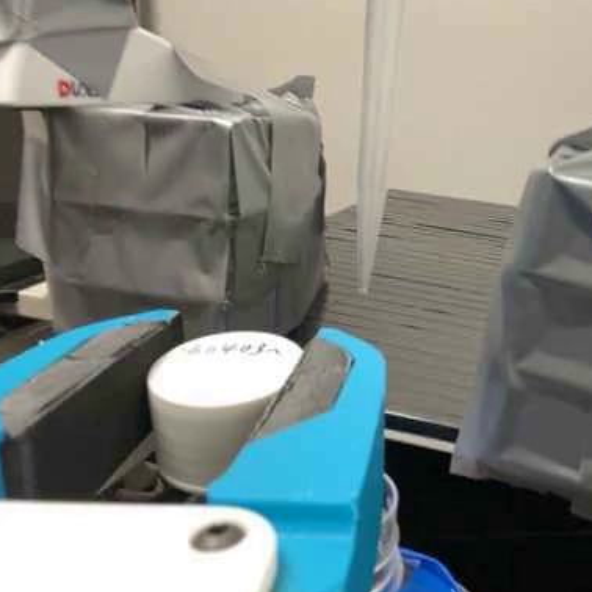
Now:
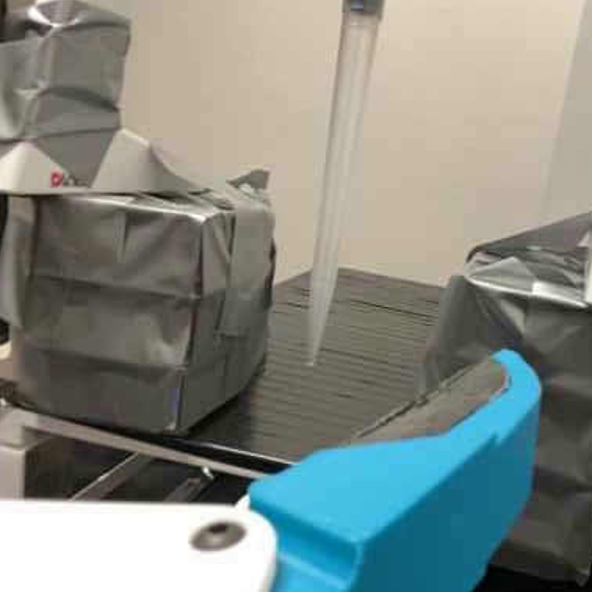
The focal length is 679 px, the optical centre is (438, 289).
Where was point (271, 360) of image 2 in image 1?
[331, 291]
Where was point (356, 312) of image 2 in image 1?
[419, 236]
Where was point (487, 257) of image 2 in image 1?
[574, 151]
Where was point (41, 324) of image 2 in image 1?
[69, 257]
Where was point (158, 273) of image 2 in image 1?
[188, 192]
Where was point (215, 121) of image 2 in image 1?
[265, 39]
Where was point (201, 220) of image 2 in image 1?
[228, 125]
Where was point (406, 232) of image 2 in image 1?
[473, 148]
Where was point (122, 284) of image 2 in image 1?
[149, 207]
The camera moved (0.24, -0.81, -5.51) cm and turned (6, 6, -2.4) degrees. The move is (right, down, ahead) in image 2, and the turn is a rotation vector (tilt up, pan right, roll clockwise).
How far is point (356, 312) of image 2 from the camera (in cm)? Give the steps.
In image 1: (419, 236)
Lens distortion: small
With the camera's turn undone = (419, 236) rotated by (-6, -6, 2.4) degrees = (348, 305)
Shift in x = 348 − 356 = -8 px, too small to triangulate
Estimated depth ≈ 63.9 cm
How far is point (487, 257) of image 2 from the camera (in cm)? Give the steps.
In image 1: (574, 151)
Lens distortion: small
With the camera's turn undone = (574, 151) rotated by (-6, -6, 2.4) degrees = (504, 229)
Shift in y = 229 − 257 = -28 px
Pixels from centre = 229 − 289 = -60 px
Depth = (focal length × move down − pixels from centre × move ahead) / shift = (679 × (-0.81) − (-60) × (-5.51)) / (-28) = (-549.99 − 330.6) / (-28) = -880.59 / (-28) = 31.4 cm
